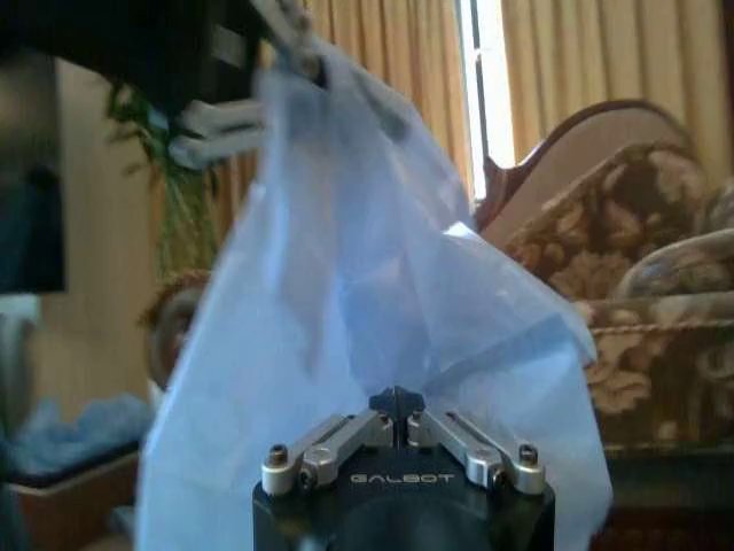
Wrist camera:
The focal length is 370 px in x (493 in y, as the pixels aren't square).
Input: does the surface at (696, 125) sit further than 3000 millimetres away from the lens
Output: No.
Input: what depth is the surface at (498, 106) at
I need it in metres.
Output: 2.285 metres.
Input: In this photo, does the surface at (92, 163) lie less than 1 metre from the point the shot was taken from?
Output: No.
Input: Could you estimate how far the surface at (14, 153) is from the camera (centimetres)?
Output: 172.2 centimetres.
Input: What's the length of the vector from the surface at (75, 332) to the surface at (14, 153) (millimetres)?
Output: 729 millimetres.
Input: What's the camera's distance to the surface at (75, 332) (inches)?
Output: 80.3 inches.
